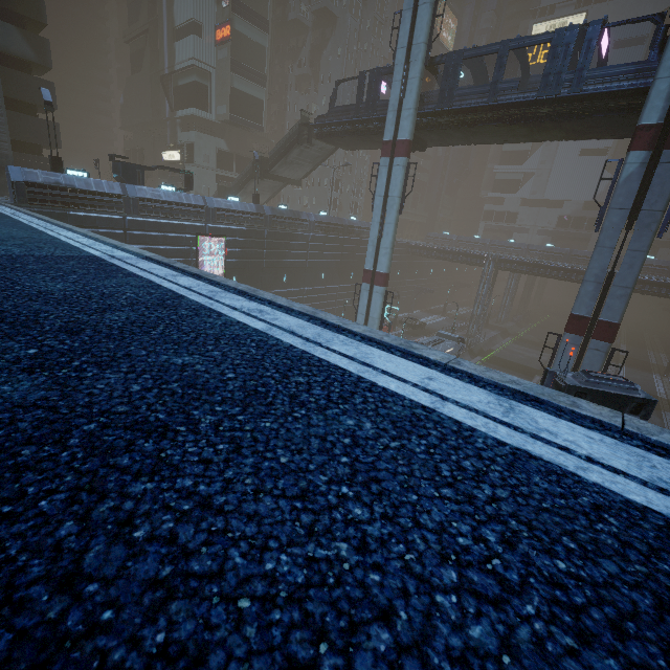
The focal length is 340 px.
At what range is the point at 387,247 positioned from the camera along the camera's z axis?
81.6 feet

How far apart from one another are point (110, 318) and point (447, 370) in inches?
121

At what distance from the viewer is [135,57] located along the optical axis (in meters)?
50.6

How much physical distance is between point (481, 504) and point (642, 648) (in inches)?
22.4

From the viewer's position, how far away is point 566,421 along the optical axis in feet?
7.63

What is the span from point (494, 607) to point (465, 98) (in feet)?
87.1

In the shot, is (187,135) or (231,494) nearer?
(231,494)

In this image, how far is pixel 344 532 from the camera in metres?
1.23

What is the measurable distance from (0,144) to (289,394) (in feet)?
121

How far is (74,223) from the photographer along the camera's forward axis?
21047mm

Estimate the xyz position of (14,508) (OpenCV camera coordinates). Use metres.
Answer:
(-1.11, 0.60, 1.16)

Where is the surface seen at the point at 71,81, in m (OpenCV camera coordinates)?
(-57.42, -55.37, 73.06)

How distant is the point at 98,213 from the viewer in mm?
22172

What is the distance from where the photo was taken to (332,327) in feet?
12.3

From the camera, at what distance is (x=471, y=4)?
228ft

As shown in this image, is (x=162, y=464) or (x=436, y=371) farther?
(x=436, y=371)

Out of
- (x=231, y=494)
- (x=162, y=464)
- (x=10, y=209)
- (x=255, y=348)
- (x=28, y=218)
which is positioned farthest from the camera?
(x=10, y=209)

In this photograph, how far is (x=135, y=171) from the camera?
2502 centimetres

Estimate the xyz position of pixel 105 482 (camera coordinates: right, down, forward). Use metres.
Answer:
(-0.90, 0.58, 1.31)

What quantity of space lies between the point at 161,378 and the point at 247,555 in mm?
1398

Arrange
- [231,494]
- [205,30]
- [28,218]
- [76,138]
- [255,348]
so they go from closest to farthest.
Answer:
1. [231,494]
2. [255,348]
3. [28,218]
4. [205,30]
5. [76,138]

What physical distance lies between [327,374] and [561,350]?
20692 mm

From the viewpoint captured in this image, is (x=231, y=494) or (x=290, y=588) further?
(x=231, y=494)
